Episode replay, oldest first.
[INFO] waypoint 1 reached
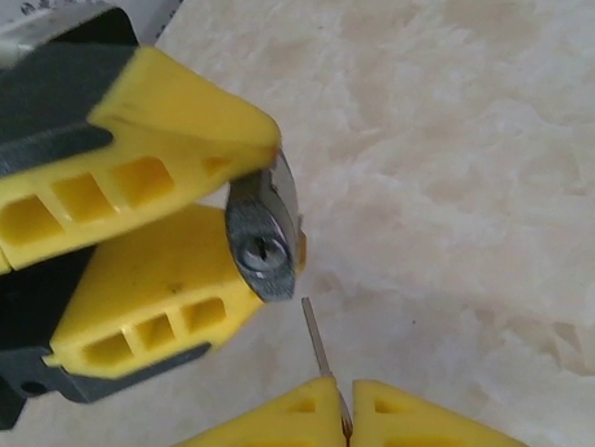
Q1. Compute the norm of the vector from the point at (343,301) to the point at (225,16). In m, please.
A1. 0.361

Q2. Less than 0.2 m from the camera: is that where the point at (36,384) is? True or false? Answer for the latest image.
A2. true

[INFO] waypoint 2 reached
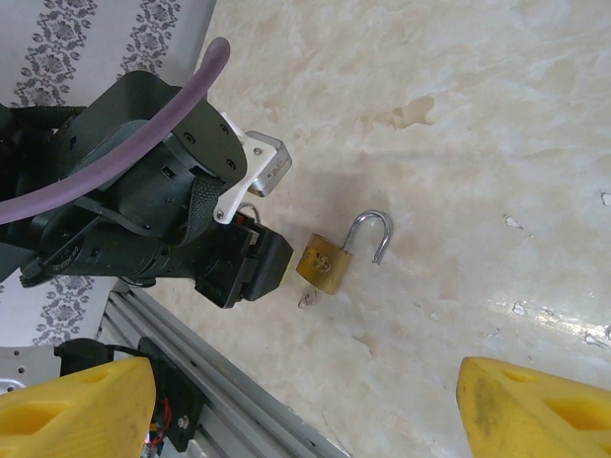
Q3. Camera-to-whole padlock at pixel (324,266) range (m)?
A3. 0.333

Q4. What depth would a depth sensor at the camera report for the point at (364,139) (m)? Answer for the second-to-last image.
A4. 0.335

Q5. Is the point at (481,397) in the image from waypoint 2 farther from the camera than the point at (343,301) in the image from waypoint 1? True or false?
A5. false

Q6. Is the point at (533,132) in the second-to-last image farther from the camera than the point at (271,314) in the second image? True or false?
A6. false

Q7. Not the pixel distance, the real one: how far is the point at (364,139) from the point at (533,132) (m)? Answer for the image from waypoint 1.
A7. 0.109

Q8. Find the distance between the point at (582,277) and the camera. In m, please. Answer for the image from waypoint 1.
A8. 0.220

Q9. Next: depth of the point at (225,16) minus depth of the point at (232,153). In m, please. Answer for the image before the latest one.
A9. 0.415

